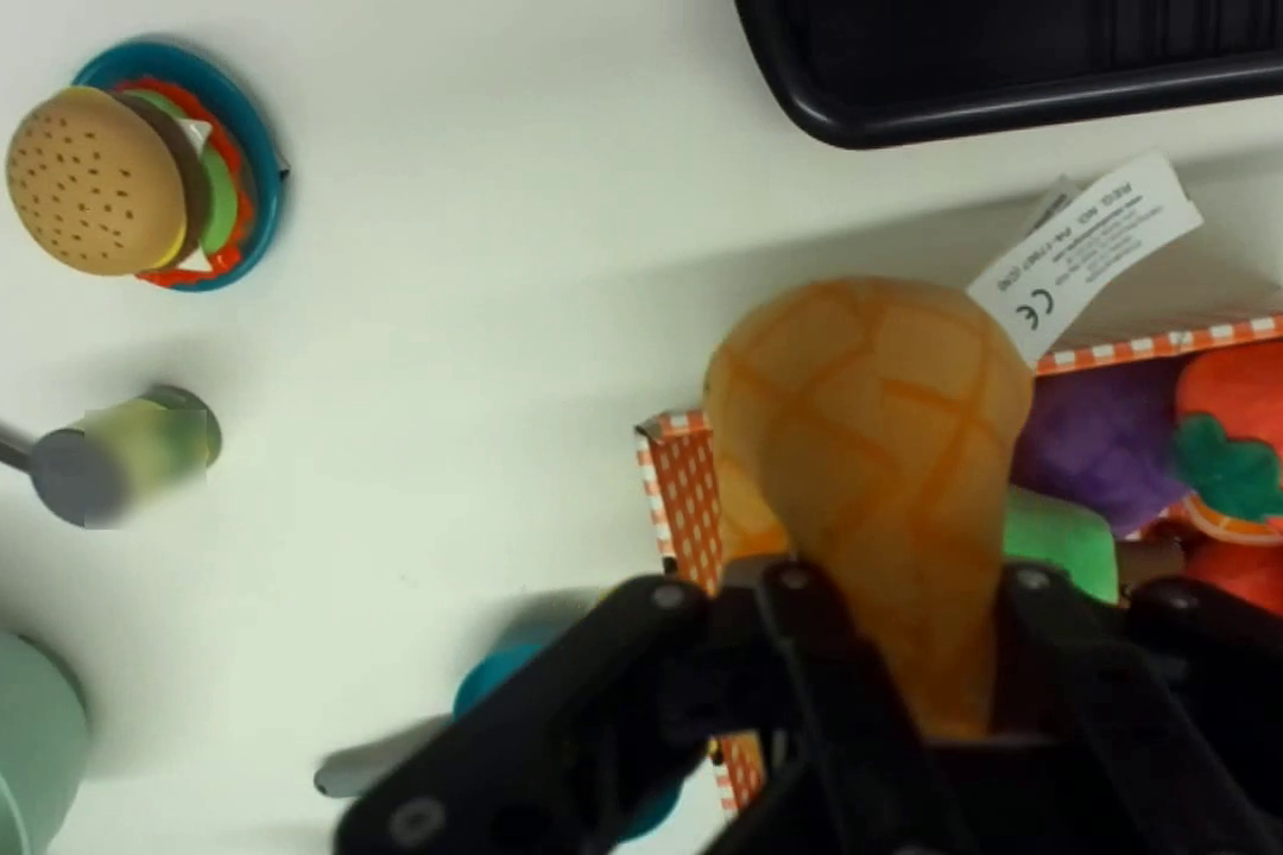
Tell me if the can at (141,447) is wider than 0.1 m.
no
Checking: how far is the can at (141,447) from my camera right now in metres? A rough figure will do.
Looks like 0.38 m.
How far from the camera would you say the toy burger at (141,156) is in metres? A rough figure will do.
It's about 0.32 m away.
